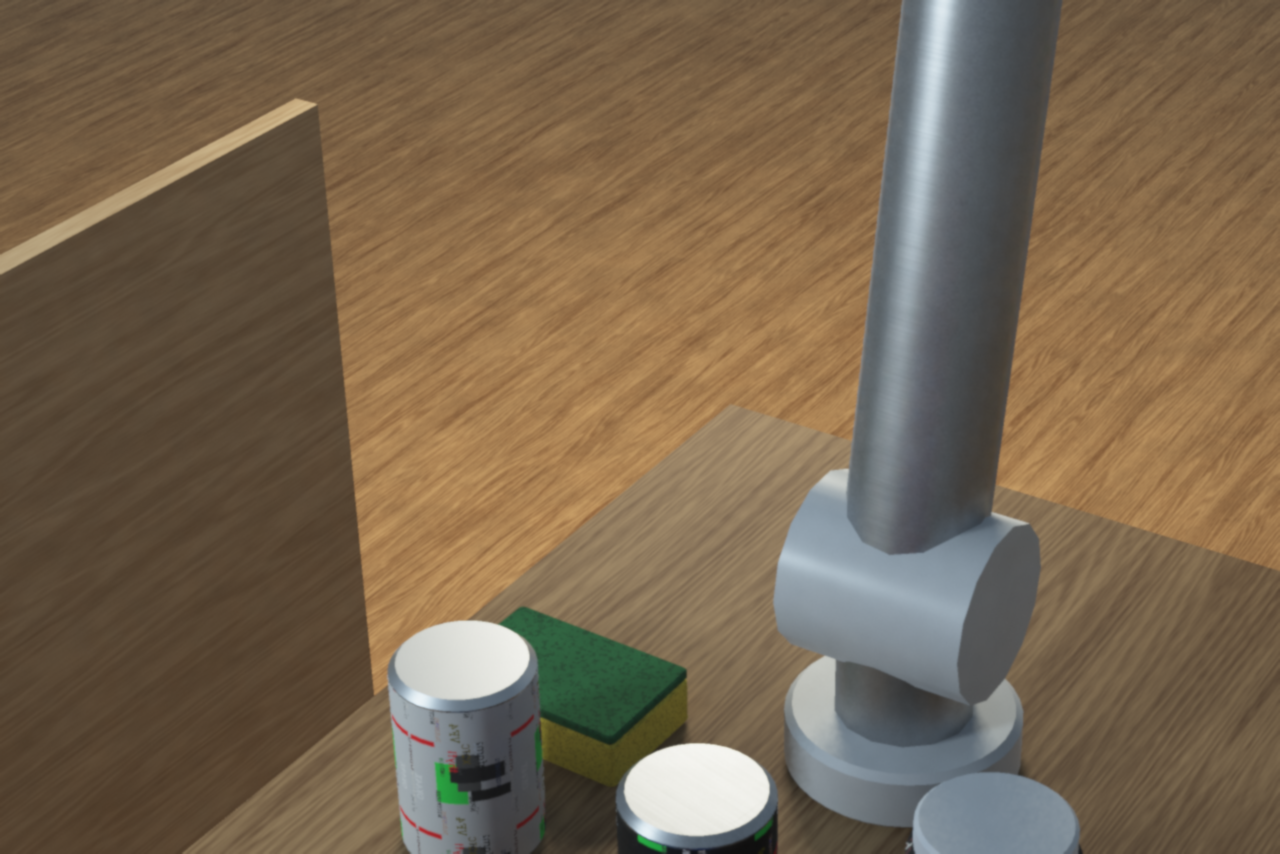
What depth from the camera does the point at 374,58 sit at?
4.295 meters

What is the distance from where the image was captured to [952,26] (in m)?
1.139

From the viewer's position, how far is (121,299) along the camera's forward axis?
1653 millimetres

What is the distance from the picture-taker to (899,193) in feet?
3.878

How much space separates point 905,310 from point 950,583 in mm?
136

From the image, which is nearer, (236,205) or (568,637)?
(568,637)

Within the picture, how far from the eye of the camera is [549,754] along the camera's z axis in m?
1.334

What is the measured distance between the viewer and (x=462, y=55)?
4297mm

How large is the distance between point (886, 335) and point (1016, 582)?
15.3 cm

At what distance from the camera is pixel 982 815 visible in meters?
1.120

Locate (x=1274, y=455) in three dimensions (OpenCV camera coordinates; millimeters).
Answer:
(787, 35, 3111)

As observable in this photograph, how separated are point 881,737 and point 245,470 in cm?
67.8

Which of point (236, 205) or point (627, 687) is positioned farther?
point (236, 205)

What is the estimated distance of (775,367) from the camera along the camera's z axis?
10.933 ft

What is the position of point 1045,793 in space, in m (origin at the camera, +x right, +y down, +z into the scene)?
(0.183, 0.165, 1.132)

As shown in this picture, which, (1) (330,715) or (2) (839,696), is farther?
(1) (330,715)

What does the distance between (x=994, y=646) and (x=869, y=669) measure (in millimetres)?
64
